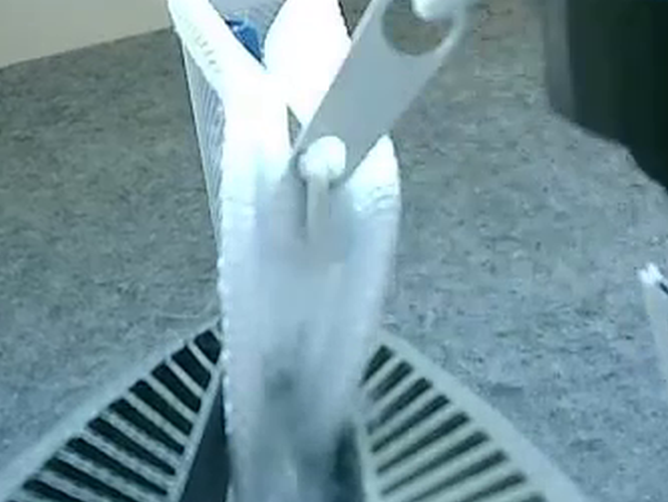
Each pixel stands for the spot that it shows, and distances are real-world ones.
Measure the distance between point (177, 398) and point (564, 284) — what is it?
0.366m

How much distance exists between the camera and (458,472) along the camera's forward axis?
96mm

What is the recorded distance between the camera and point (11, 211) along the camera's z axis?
527 mm

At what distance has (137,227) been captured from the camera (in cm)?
50.8

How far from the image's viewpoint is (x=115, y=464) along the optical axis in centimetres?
10.2

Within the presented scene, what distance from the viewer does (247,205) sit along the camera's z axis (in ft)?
0.350

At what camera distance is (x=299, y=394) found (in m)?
0.108

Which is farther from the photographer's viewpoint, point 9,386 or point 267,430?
point 9,386

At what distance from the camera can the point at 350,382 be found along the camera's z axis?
0.108m

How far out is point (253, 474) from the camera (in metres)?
0.114

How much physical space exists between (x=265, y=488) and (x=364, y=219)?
36mm

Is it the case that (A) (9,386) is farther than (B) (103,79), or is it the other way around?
(B) (103,79)

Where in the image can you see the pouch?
(279, 310)

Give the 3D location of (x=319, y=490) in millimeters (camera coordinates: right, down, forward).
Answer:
(-2, 29, 112)

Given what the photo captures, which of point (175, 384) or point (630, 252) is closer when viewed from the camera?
point (175, 384)

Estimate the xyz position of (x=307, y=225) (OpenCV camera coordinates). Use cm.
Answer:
(-0.3, -0.3, 10.5)

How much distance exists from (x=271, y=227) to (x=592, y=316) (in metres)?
0.363

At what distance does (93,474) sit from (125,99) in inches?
20.32
